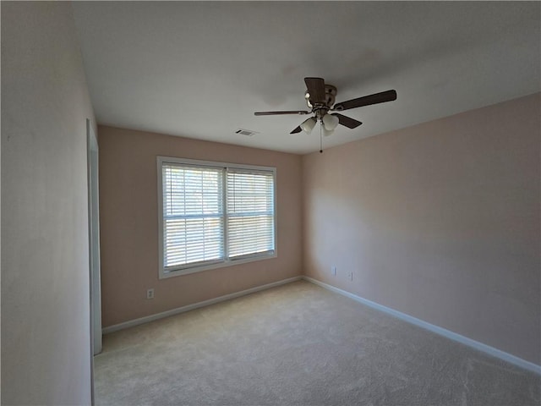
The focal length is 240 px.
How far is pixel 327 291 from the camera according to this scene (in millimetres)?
4129

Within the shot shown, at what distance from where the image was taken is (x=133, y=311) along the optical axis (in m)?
3.04

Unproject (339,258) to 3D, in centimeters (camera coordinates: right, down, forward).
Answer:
(115, 92, 403)

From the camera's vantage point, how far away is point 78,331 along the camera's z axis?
1313 millimetres

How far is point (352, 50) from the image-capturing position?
1.56 meters

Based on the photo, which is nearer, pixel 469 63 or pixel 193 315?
pixel 469 63

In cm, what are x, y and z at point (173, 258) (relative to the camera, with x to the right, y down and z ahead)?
(-134, 77, 336)

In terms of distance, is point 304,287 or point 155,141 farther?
point 304,287

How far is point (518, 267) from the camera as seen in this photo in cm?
228

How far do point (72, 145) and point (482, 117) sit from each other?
3.47 m

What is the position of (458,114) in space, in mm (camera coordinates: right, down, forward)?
(2053, -964, 2641)

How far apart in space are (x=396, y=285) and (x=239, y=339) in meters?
2.15

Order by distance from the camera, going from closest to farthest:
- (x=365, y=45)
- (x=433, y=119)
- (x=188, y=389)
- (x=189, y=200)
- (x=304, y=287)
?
1. (x=365, y=45)
2. (x=188, y=389)
3. (x=433, y=119)
4. (x=189, y=200)
5. (x=304, y=287)

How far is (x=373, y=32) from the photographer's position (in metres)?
1.40

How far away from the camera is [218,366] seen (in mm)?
2275

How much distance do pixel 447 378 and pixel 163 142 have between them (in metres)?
3.98

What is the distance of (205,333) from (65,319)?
209cm

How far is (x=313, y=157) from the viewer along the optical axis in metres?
4.51

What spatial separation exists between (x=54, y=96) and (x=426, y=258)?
3566mm

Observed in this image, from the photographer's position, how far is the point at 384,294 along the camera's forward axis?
3.39 meters

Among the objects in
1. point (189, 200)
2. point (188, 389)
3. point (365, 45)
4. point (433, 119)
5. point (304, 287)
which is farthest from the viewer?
point (304, 287)

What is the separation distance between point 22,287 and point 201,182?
10.1ft

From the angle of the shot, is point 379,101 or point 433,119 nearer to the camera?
point 379,101
